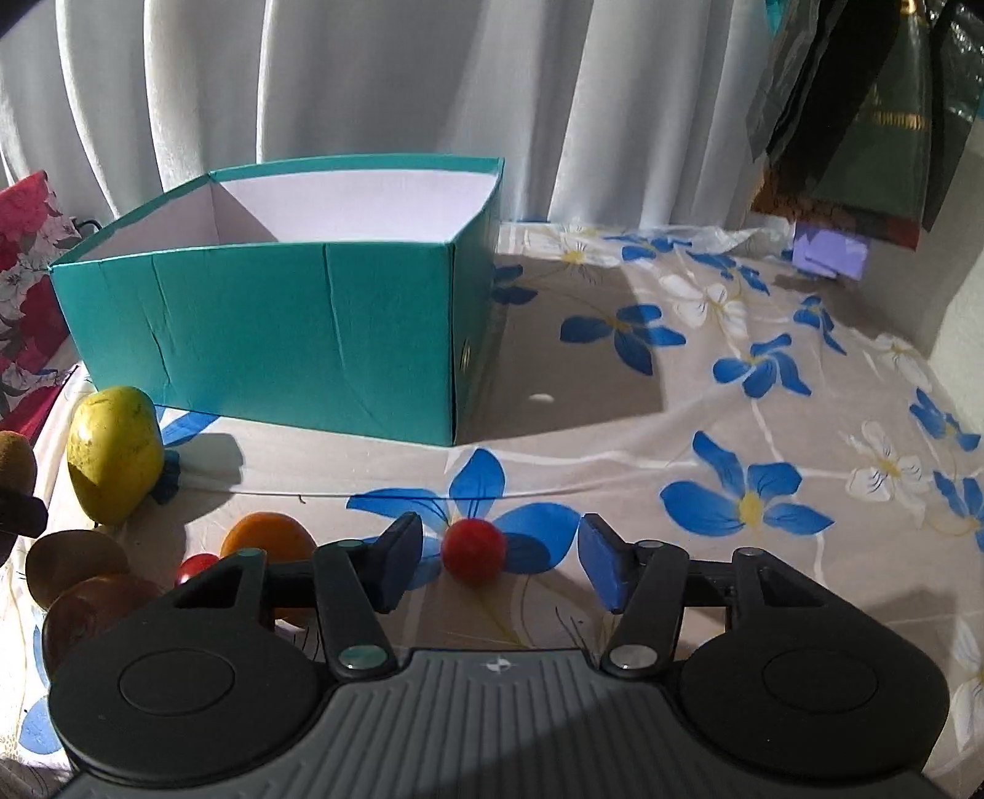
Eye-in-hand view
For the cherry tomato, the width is 2.7 centimetres.
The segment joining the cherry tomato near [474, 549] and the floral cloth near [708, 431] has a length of 16.9 centimetres.
